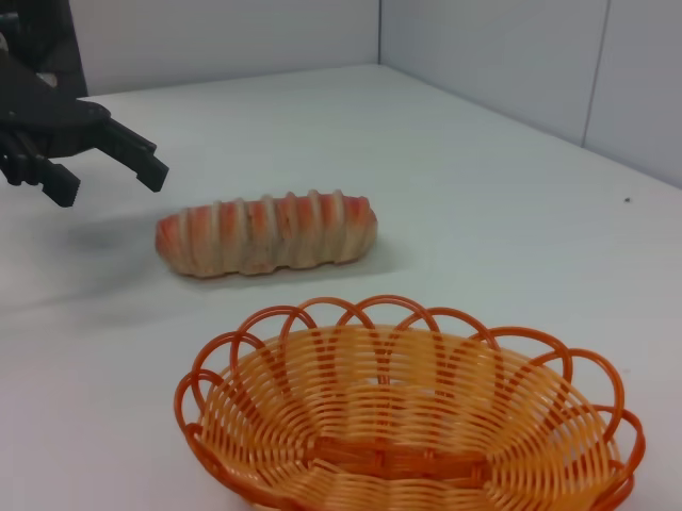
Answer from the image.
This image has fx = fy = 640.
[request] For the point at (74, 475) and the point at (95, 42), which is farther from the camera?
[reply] That would be the point at (95, 42).
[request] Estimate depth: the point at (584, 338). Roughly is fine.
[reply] About 14 inches from the camera.
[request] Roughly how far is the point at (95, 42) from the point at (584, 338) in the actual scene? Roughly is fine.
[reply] 28 inches or so.
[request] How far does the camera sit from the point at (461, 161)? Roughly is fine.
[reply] It's 24 inches away.
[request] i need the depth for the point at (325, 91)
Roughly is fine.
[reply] It's 33 inches away.
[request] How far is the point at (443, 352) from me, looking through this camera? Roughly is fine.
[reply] 12 inches, roughly.
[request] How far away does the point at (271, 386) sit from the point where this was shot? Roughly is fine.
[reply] 11 inches from the camera.
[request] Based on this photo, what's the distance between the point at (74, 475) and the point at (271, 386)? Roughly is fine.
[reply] Straight line: 4 inches.
